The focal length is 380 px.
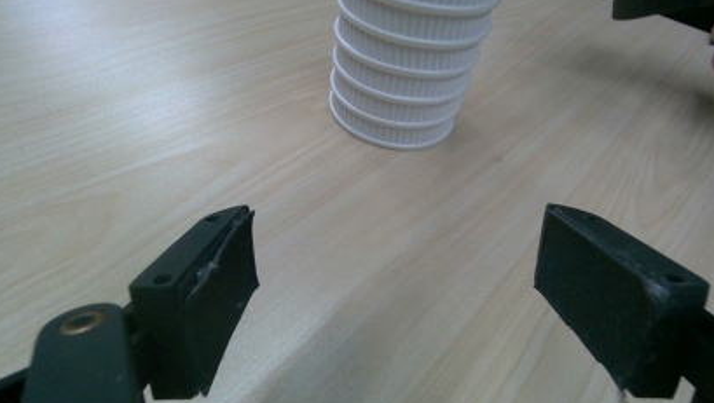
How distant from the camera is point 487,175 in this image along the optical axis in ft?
0.682

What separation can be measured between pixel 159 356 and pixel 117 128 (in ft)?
0.561

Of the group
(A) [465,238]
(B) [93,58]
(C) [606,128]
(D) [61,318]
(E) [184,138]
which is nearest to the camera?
(D) [61,318]

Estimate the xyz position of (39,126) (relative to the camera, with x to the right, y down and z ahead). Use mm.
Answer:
(-159, -38, 188)

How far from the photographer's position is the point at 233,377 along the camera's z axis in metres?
0.124

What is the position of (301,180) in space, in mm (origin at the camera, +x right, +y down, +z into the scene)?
(-28, -10, 187)

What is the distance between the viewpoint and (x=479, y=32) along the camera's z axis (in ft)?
0.577

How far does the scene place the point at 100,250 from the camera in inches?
5.85

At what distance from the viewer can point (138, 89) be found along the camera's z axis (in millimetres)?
218

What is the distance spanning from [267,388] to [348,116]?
14.1 cm

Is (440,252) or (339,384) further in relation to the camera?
(440,252)

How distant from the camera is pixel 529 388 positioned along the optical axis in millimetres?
134

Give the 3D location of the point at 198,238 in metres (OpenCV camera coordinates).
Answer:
(-0.032, 0.007, 0.077)

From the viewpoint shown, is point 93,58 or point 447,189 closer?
point 447,189

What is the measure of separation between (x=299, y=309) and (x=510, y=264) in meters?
0.095

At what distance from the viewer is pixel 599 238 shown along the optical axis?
7.6 cm

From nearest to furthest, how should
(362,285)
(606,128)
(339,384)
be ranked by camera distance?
(339,384), (362,285), (606,128)

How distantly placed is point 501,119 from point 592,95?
10.0 cm

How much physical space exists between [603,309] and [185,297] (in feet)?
0.253

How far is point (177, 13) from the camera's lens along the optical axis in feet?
0.944

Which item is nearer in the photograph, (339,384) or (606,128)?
(339,384)

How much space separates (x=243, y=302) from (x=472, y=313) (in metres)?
0.098

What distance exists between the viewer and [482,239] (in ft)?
0.581
